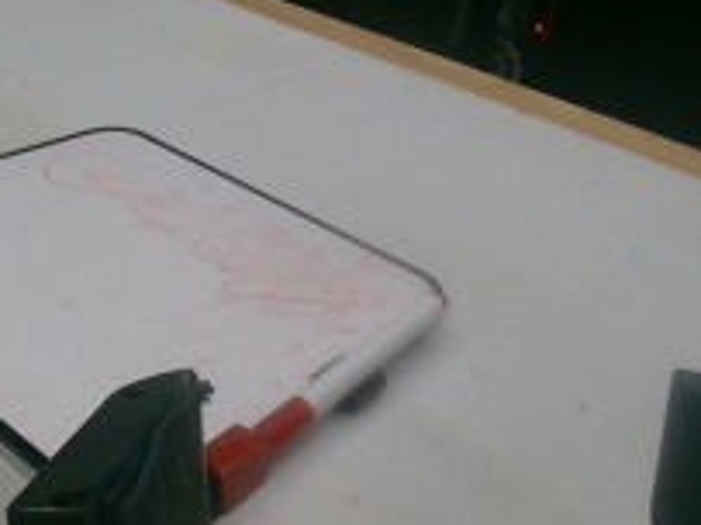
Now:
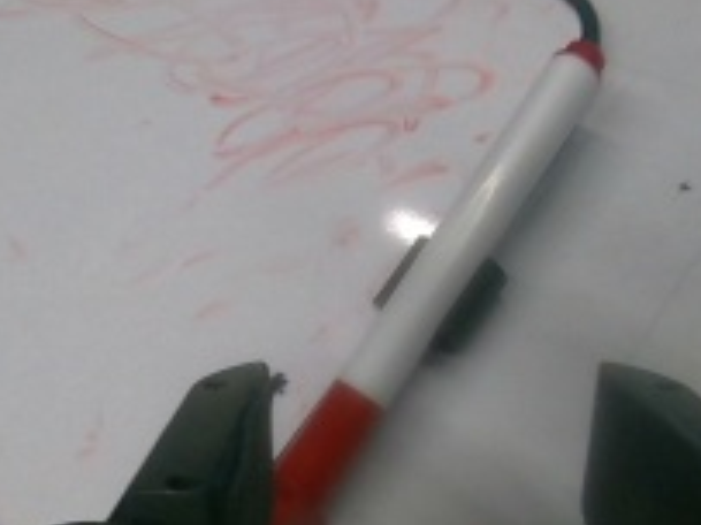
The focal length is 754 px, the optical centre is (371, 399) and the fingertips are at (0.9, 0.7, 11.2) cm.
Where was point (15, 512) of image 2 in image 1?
[42, 434]
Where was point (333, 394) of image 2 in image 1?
[293, 400]
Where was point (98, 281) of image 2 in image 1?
[128, 331]
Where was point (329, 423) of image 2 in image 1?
[289, 411]
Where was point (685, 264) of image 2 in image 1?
[475, 403]
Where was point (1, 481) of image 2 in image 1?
[36, 414]
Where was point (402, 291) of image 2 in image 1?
[327, 374]
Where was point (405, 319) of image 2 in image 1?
[329, 384]
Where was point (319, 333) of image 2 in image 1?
[275, 384]
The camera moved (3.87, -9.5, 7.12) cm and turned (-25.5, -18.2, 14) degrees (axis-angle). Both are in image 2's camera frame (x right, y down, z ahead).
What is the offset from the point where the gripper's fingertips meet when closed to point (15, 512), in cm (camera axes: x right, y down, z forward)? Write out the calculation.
Match in image 1: (42, 434)
Lens distortion: small
Without the rotation = (42, 434) rotated by (25.5, 18.2, -14) degrees = (266, 145)
Shift in y = 145 − 512 = -367 px
Pixels from centre = 145 − 399 = -254 px
Depth = (focal length × move down − pixels from centre × move ahead) / shift = (754 × (-9.5) − (-254) × 7.12) / (-367) = (-7163 − (-1808.48)) / (-367) = -5354.52 / (-367) = 14.6 cm
Right of the camera = (x − centre x) × depth / focal length = (15 − 371) × 14.6 / 754 = -6.9 cm
Down from the camera = (y − centre y) × depth / focal length = (512 − 399) × 14.6 / 754 = 2.2 cm
Offset = (right, down, depth) − fingertips = (-6.9, 2.2, 14.6) − (0.9, 0.7, 11.2) = (-7.8, 1.5, 3.4) cm
Between the fingers? no
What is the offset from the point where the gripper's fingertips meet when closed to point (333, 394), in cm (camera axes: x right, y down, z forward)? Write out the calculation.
Match in image 1: (293, 400)
Lens distortion: small
Without the rotation = (293, 400) rotated by (25.5, 18.2, -14) degrees = (499, 28)
Shift in y = 28 − 394 = -366 px
Pixels from centre = 28 − 399 = -371 px
Depth = (focal length × move down − pixels from centre × move ahead) / shift = (754 × (-9.5) − (-371) × 7.12) / (-366) = (-7163 − (-2641.52)) / (-366) = -4521.48 / (-366) = 12.4 cm
Right of the camera = (x − centre x) × depth / focal length = (333 − 371) × 12.4 / 754 = -0.6 cm
Down from the camera = (y − centre y) × depth / focal length = (394 − 399) × 12.4 / 754 = -0.1 cm
Offset = (right, down, depth) − fingertips = (-0.6, -0.1, 12.4) − (0.9, 0.7, 11.2) = (-1.5, -0.8, 1.2) cm
Between the fingers? maybe
